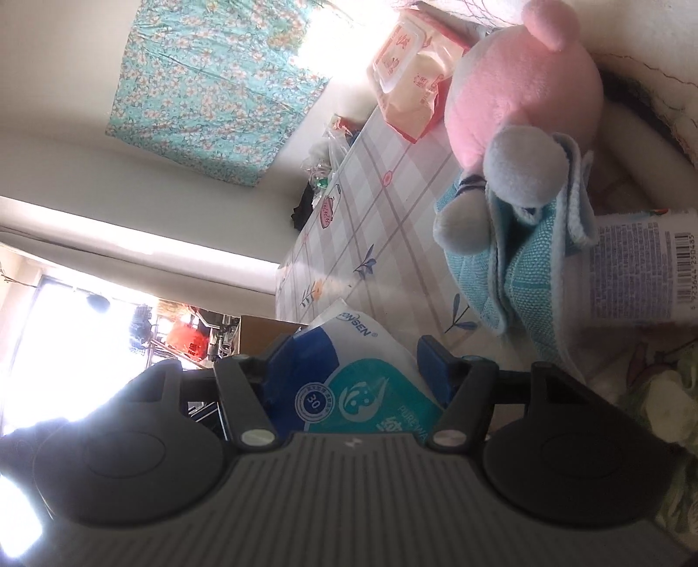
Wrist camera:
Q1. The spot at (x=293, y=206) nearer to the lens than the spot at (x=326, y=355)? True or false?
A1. false

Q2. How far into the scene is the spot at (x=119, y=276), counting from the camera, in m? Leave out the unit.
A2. 1.704

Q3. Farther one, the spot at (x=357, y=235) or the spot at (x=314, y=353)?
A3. spot at (x=357, y=235)

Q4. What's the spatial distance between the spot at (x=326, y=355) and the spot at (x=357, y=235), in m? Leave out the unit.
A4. 0.212

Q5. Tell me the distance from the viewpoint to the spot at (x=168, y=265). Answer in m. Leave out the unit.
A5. 1.840

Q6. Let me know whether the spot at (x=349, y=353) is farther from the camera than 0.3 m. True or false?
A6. false

